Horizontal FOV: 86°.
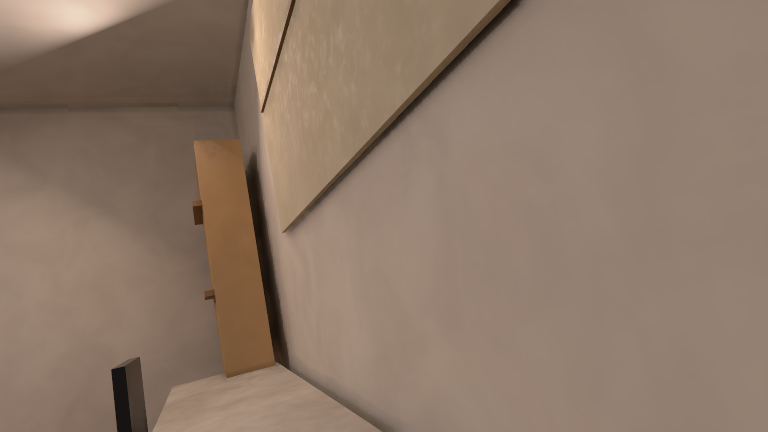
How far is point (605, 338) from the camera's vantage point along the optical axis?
21.47 inches

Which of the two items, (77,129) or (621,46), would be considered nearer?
(621,46)

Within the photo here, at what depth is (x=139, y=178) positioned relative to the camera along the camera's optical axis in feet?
11.016

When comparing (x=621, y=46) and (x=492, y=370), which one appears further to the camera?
(x=492, y=370)

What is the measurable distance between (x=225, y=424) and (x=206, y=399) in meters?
0.615

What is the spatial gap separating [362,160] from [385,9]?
426 millimetres

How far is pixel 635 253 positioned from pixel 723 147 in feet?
0.486

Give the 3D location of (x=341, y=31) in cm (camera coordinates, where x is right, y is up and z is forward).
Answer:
(-12.0, 52.0, 116.2)

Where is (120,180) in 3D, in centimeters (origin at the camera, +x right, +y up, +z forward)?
(-211.1, 28.4, 330.1)

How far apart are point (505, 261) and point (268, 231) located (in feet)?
7.959

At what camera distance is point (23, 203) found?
3.023 meters

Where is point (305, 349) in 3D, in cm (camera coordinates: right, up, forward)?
(-43.1, -73.4, 226.5)

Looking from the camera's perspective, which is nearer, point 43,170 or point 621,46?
point 621,46

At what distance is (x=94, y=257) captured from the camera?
3122mm

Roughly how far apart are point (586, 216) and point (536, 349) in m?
0.244

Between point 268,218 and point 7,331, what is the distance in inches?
77.00

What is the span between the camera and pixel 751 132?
379 millimetres

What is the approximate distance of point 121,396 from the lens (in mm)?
1695

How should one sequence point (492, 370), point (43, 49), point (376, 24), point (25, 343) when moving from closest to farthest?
1. point (492, 370)
2. point (376, 24)
3. point (43, 49)
4. point (25, 343)

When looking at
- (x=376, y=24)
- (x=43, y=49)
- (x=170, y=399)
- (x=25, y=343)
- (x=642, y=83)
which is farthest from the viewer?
(x=25, y=343)

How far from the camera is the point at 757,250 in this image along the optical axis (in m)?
0.386

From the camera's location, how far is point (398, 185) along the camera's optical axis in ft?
3.371

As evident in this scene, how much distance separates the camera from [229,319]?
264.4cm
